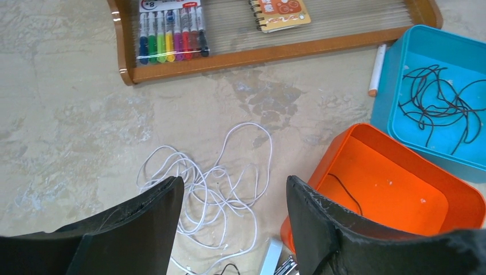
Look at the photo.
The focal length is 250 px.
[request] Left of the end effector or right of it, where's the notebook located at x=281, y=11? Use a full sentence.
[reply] To line up with the notebook located at x=281, y=11, the gripper must shift right.
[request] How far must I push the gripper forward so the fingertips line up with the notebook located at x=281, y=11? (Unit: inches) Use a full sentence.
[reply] Counting only the direction the gripper points, the notebook located at x=281, y=11 is ahead of the jaw tips by 12.8 in.
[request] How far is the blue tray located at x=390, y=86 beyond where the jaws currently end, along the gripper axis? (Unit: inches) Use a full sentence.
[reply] The forward distance from the fingertips along the approach axis to the blue tray located at x=390, y=86 is 8.3 in.
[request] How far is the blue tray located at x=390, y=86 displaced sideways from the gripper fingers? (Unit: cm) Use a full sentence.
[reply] The TCP must translate sideways to align with the blue tray located at x=390, y=86, by 21.3 cm right.
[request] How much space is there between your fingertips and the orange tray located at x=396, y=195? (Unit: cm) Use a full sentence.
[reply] The distance separating the orange tray located at x=396, y=195 from the fingertips is 29.9 cm.
